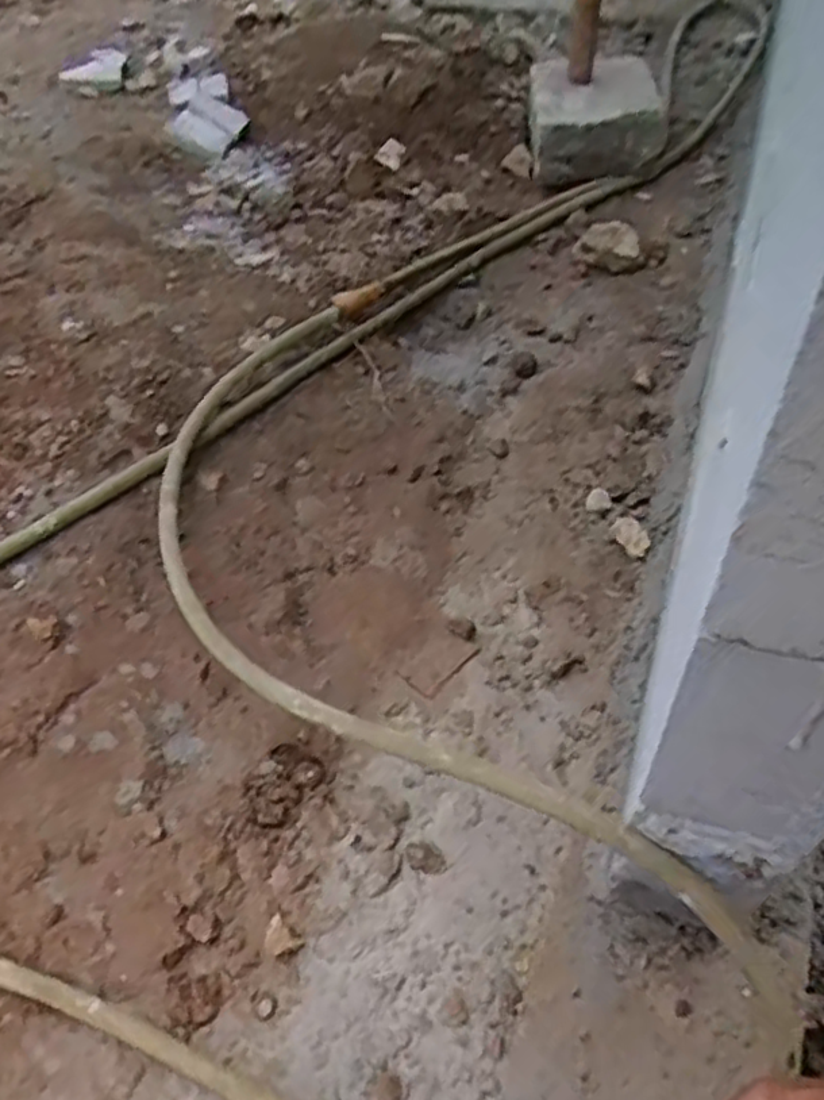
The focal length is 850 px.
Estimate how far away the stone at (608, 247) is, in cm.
125.7
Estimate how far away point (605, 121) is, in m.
1.32
